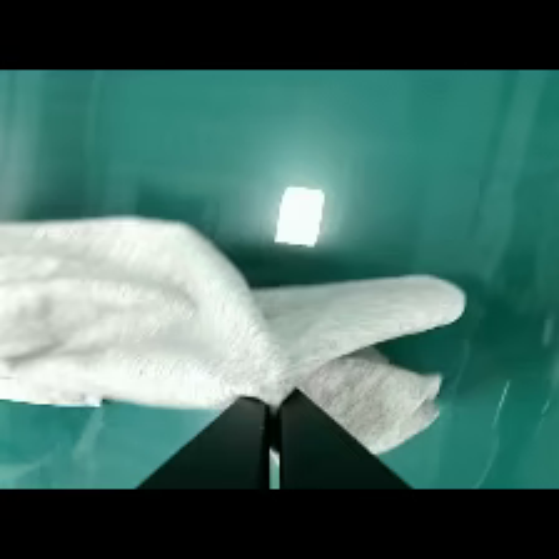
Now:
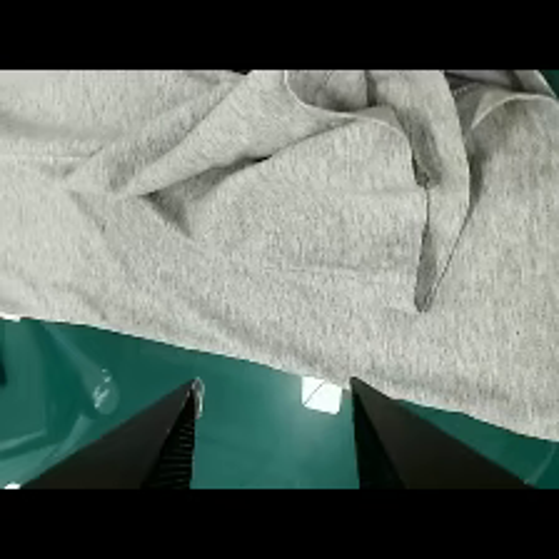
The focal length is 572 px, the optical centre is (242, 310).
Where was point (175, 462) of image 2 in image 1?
on the gripper
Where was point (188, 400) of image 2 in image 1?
on the gripper
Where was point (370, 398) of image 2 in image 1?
on the gripper
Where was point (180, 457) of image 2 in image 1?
on the gripper
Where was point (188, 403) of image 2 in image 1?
on the gripper
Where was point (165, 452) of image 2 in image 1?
on the gripper
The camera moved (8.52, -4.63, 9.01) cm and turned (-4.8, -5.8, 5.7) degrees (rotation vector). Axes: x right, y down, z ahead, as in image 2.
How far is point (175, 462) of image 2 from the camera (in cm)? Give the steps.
Match in image 1: it moves with the camera, so can't triangulate
Depth ≈ 13.8 cm
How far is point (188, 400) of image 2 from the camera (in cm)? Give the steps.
Match in image 1: it moves with the camera, so can't triangulate
Depth ≈ 14.8 cm
